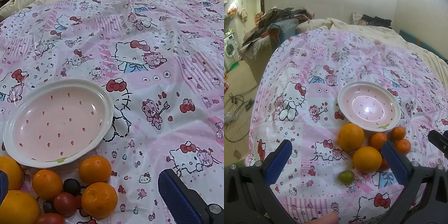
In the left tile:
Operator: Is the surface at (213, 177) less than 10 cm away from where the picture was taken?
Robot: No.
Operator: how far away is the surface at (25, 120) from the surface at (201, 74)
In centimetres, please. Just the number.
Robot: 35.8
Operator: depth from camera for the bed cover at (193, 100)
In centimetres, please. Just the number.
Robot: 29.8
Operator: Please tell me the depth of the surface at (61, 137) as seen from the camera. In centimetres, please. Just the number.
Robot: 29.5
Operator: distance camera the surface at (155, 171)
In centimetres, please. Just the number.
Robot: 22.3
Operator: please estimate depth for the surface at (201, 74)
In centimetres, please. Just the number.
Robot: 32.8
